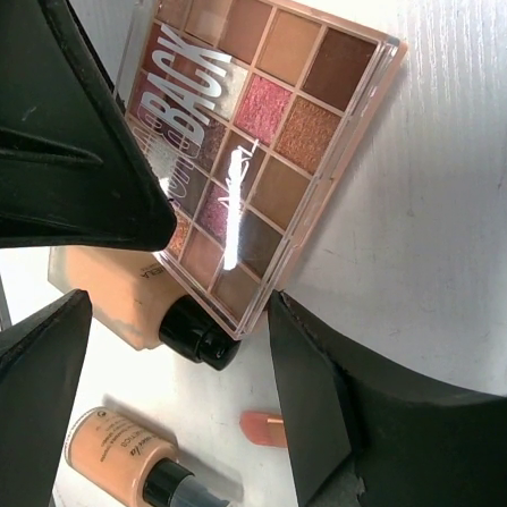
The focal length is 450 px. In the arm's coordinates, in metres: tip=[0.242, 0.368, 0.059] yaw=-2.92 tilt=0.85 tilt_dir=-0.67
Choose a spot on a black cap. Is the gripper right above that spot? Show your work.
Black cap: at (191, 332)
Spot straight below the gripper: (203, 289)
Error right in the image: about -0.011 m
Error up in the image: about -0.023 m
Image right, in the arm's axes = (cos(yaw), sin(yaw)) = (cos(-2.92), sin(-2.92)) = (-0.976, -0.220)
Image up, in the arm's axes = (-sin(yaw), cos(yaw)) = (0.220, -0.976)
Move = error right * image right + error up * image up = -0.011 * (-0.976, -0.220) + (-0.023) * (0.220, -0.976) = (0.006, 0.025) m
Goal = tip + move = (0.242, 0.368) + (0.006, 0.025) = (0.248, 0.393) m
Distance to move = sqrt(0.006^2 + 0.025^2) = 0.026 m
Lined up (within 0.02 m)? 0.026 >= 0.02, so no
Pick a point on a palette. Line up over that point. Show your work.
Palette: at (259, 89)
Spot straight below the gripper: (203, 289)
Error right in the image: about 0.013 m
Error up in the image: about 0.069 m
Image right, in the arm's axes = (cos(yaw), sin(yaw)) = (cos(-2.92), sin(-2.92)) = (-0.976, -0.220)
Image up, in the arm's axes = (-sin(yaw), cos(yaw)) = (0.220, -0.976)
Move = error right * image right + error up * image up = 0.013 * (-0.976, -0.220) + 0.069 * (0.220, -0.976) = (0.002, -0.070) m
Goal = tip + move = (0.242, 0.368) + (0.002, -0.070) = (0.244, 0.298) m
Distance to move = sqrt(0.002^2 + (-0.070)^2) = 0.070 m
Lined up already (within 0.02 m)? 0.070 >= 0.02, so no
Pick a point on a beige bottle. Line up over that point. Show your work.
Beige bottle: at (123, 457)
Spot straight below the gripper: (203, 289)
Error right in the image: about -0.053 m
Error up in the image: about -0.103 m
Image right, in the arm's axes = (cos(yaw), sin(yaw)) = (cos(-2.92), sin(-2.92)) = (-0.976, -0.220)
Image up, in the arm's axes = (-sin(yaw), cos(yaw)) = (0.220, -0.976)
Move = error right * image right + error up * image up = -0.053 * (-0.976, -0.220) + (-0.103) * (0.220, -0.976) = (0.029, 0.112) m
Goal = tip + move = (0.242, 0.368) + (0.029, 0.112) = (0.271, 0.480) m
Distance to move = sqrt(0.029^2 + 0.112^2) = 0.116 m
Lined up already (within 0.02 m)? 0.116 >= 0.02, so no
